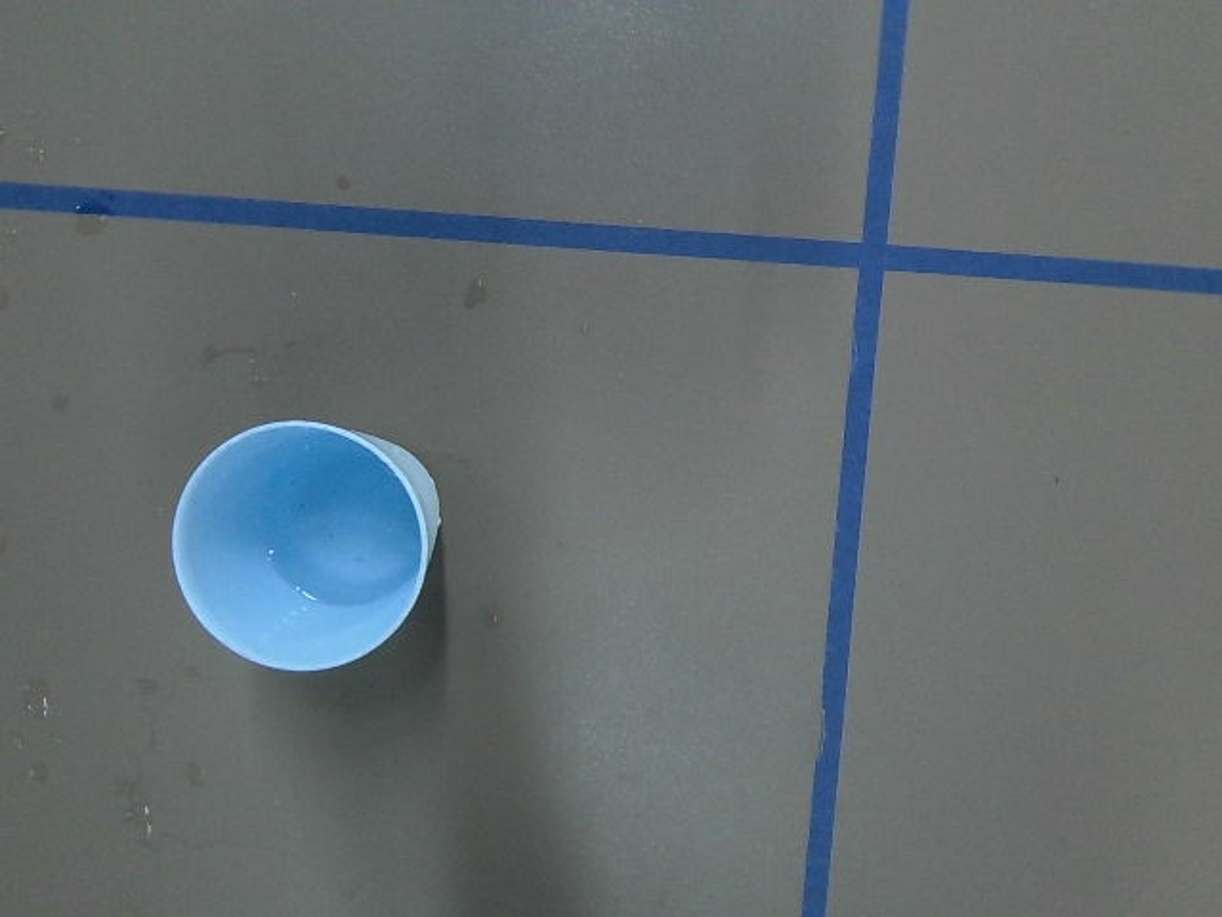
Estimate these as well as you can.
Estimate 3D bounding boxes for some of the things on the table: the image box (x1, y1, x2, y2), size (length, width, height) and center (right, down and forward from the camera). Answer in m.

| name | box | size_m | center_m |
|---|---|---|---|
| light blue cup | [172, 420, 439, 671] | [0.074, 0.073, 0.078] | [-0.098, 0.024, 0.308] |

